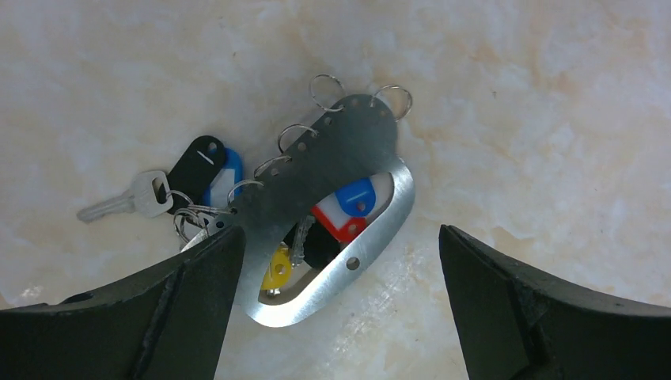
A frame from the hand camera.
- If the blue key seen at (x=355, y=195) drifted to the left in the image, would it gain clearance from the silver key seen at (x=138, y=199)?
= no
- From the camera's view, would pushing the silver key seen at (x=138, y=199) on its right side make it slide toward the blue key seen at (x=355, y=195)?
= no
